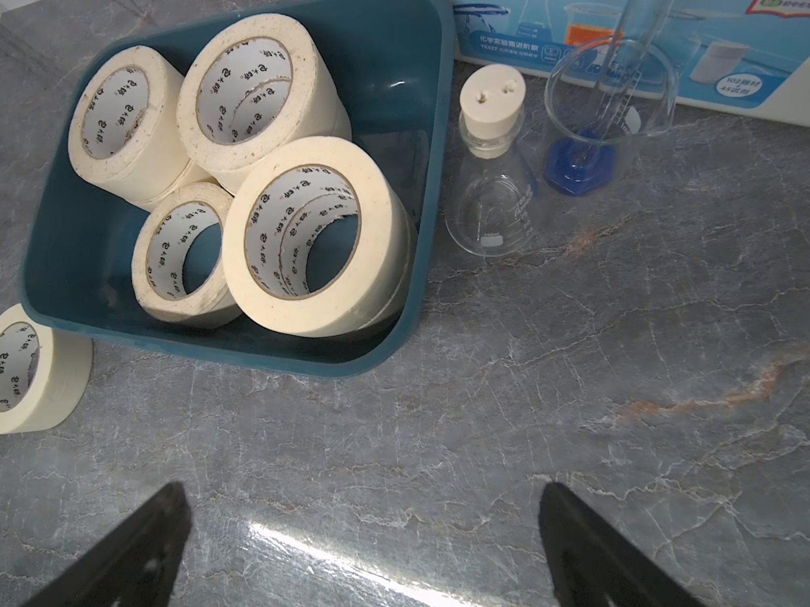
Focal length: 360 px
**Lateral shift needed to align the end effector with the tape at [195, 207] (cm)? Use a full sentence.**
For the fingers to line up with the tape at [195, 207], the hand should shift 14.7 cm to the left.

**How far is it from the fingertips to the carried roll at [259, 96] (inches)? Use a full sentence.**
Measured at the fingertips, my distance to the carried roll at [259, 96] is 12.3 in.

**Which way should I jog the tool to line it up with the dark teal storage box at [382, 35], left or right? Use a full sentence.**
To center on the dark teal storage box at [382, 35], the arm must translate right.

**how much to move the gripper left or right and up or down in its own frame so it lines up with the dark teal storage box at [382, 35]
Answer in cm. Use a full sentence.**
Move the gripper 1.4 cm to the right and 13.4 cm up.

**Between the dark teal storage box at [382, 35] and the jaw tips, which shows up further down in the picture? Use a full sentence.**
In the picture, the jaw tips appear further down.

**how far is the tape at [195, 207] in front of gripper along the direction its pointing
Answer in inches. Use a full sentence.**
The fingertips would come level with the tape at [195, 207] after a forward move of 9.9 in.

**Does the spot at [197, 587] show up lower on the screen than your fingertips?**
Yes.

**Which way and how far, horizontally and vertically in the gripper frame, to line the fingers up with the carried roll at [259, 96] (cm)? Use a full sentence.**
Move the gripper 8.9 cm to the left and 9.7 cm up.

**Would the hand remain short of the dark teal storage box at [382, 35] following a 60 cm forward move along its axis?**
no

